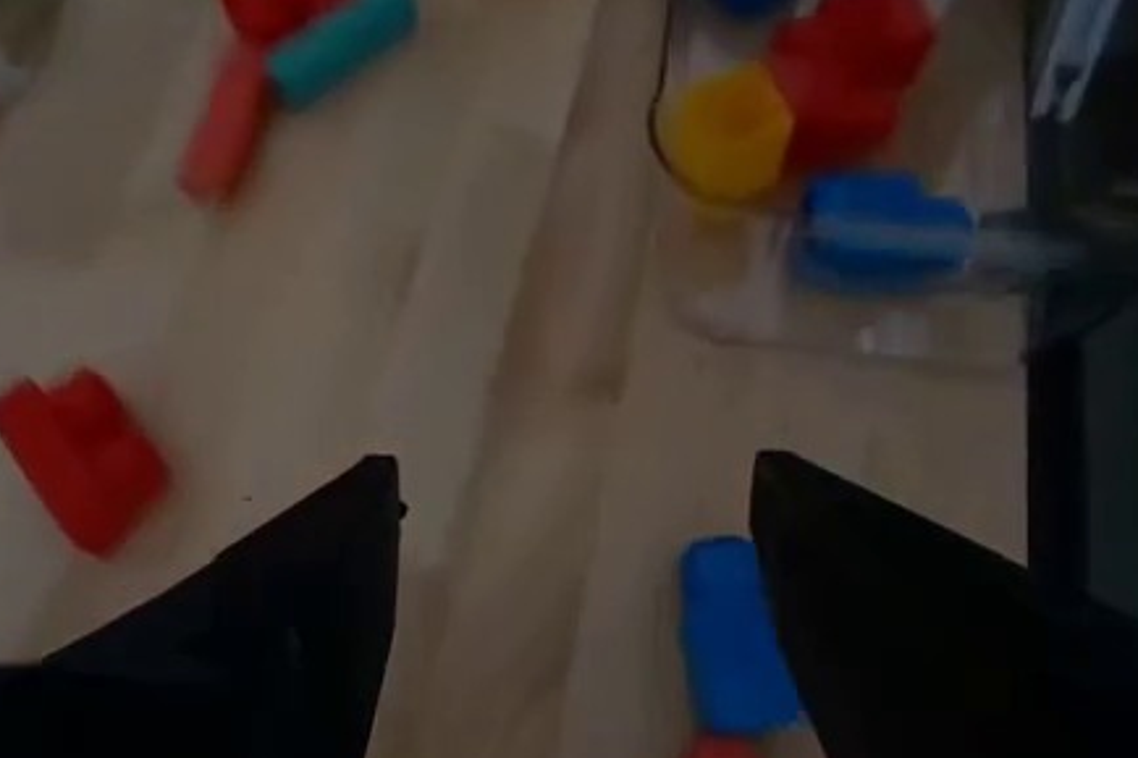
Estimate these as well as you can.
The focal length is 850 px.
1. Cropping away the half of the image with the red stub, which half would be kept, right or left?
Right
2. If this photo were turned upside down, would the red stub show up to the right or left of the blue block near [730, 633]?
Right
